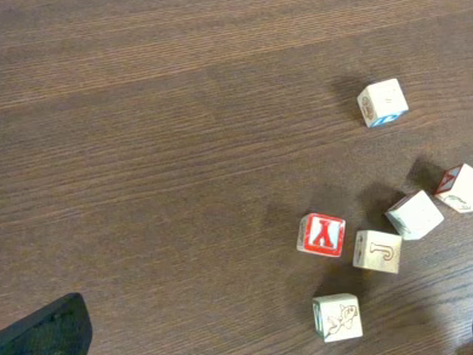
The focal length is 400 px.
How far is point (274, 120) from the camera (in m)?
0.360
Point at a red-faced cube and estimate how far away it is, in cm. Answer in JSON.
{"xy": [323, 228], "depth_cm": 31.3}
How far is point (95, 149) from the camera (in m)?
0.332
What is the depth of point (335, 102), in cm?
37.2
